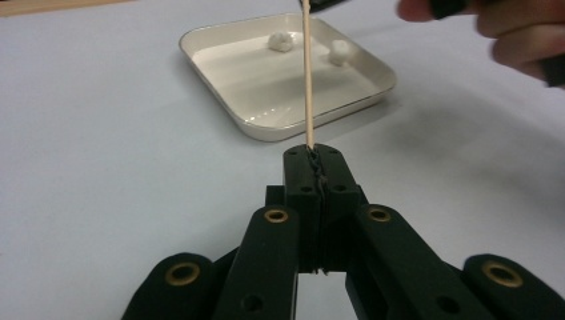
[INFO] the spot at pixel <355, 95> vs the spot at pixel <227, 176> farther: The spot at pixel <355, 95>.
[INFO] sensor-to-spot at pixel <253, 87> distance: 10 in.
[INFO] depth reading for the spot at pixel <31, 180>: 7 in.
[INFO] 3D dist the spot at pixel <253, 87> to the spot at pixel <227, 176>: 4 in.
